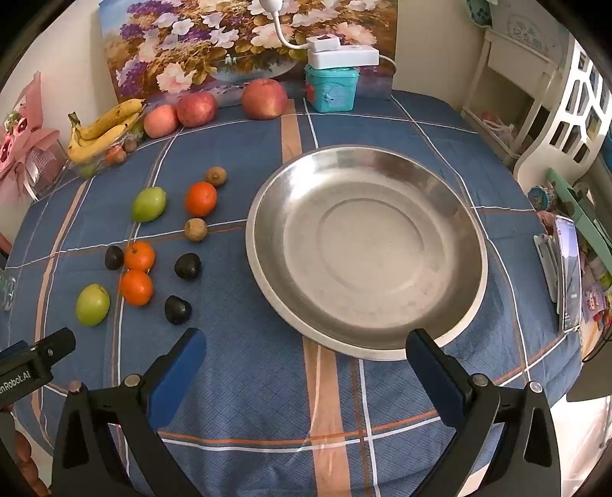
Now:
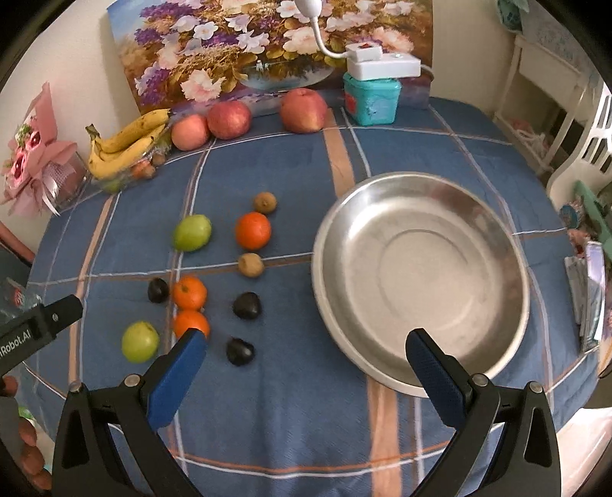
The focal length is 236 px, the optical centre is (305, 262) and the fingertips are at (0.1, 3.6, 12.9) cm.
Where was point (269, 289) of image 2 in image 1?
[211, 252]
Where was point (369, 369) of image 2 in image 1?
[309, 332]
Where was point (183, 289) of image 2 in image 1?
[133, 252]
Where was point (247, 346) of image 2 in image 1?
[183, 303]
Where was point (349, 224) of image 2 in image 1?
[288, 192]
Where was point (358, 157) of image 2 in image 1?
[310, 137]
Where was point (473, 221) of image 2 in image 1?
[424, 192]
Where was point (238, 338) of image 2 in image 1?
[175, 295]
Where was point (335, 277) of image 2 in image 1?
[270, 240]
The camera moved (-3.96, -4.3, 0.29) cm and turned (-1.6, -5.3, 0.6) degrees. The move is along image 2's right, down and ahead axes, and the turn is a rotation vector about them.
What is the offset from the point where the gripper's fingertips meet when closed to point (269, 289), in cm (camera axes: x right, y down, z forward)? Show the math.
In image 1: (211, 252)
Lens distortion: small
Corrected for the turn = (211, 252) rotated by (1.6, 5.3, -0.6) degrees = (235, 247)
Disparity in y = 247 − 289 = -42 px
Pixels from centre = 247 − 262 = -15 px
Depth = (focal length × move down − pixels from centre × move ahead) ÷ disparity = (236 × (-4.3) − (-15) × 0.29) ÷ (-42) = (-1014.8 − (-4.35)) ÷ (-42) = -1010.45 ÷ (-42) = 24.1 cm
Right of the camera ≈ -3.6 cm
Down from the camera ≈ 2.9 cm
From the fingertips = (right, down, depth) − fingertips = (-3.6, 2.9, 24.1) − (0.1, 3.6, 12.9) = (-3.7, -0.7, 11.2) cm
Between the fingers? no
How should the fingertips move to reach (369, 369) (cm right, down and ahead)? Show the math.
In image 1: (309, 332)
Lens distortion: too large to triangulate
Estimated depth ≈ 16.4 cm
Right of the camera ≈ 5.0 cm
Down from the camera ≈ 8.3 cm
From the fingertips = (right, down, depth) − fingertips = (5.0, 8.3, 16.4) − (0.1, 3.6, 12.9) = (4.9, 4.7, 3.5) cm
Between the fingers? no
